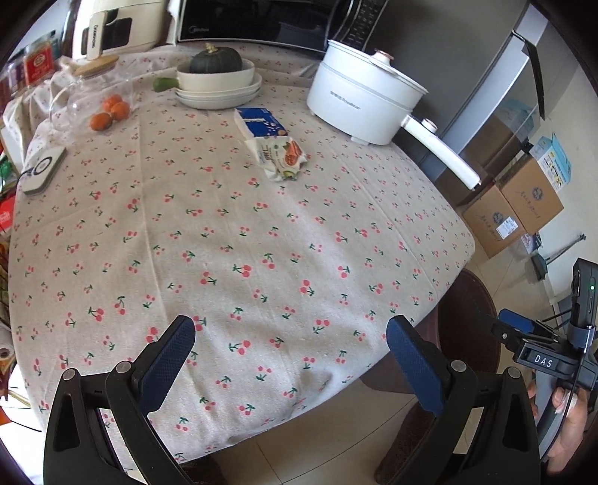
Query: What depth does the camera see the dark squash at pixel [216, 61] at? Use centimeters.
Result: 28.1 cm
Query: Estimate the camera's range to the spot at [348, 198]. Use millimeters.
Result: 309 mm
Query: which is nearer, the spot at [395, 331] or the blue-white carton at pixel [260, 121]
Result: The spot at [395, 331]
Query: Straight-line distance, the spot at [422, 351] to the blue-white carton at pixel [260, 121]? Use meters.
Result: 0.352 m
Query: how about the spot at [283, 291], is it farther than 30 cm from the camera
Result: No
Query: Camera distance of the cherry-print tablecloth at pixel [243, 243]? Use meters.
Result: 0.234 m
